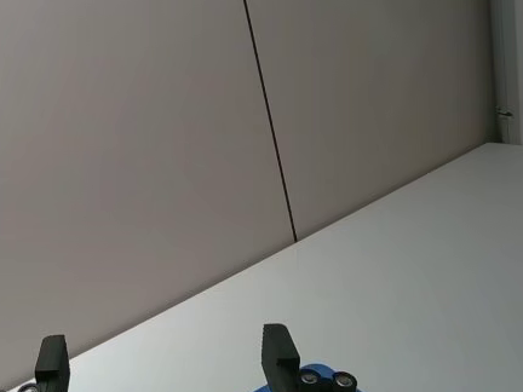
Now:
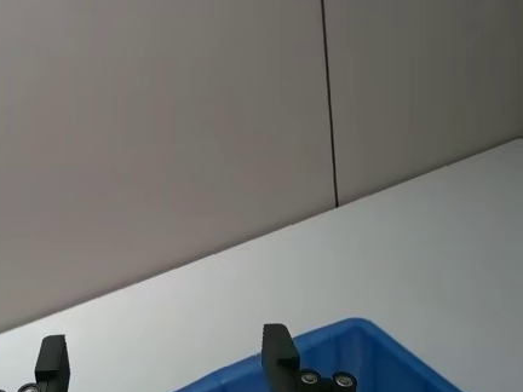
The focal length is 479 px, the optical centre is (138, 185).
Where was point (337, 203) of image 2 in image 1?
[295, 238]
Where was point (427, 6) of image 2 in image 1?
[355, 42]
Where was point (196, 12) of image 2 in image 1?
[134, 70]
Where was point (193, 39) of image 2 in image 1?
[133, 96]
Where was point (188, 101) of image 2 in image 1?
[135, 155]
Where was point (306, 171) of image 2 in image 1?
[262, 209]
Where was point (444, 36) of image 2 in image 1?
[375, 68]
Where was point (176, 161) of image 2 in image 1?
[130, 215]
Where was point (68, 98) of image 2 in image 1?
[14, 166]
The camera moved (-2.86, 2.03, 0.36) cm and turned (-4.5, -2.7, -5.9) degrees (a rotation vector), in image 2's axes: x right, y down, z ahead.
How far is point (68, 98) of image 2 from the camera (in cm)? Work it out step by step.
In image 1: (14, 166)
Lens distortion: small
With the camera's turn undone = (14, 166) rotated by (4.5, 2.7, 5.9) degrees = (42, 117)
Shift in x = 42 - 68 = -26 px
Pixels from centre = 42 - 138 = -96 px
Depth = (focal length * move right - pixels from centre * move ahead) / shift = (479 * (-2.86) - (-96) * 0.36) / (-26) = (-1369.94 - (-34.56)) / (-26) = -1335.38 / (-26) = 51.4 cm
